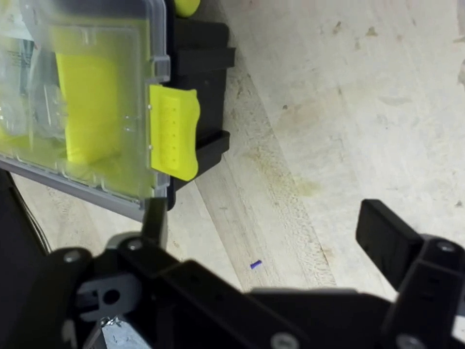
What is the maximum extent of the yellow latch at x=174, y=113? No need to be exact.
Based on the photo, the length of the yellow latch at x=174, y=113 is estimated at 2 in.

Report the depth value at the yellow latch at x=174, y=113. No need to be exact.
The yellow latch at x=174, y=113 is at a depth of 7 in.

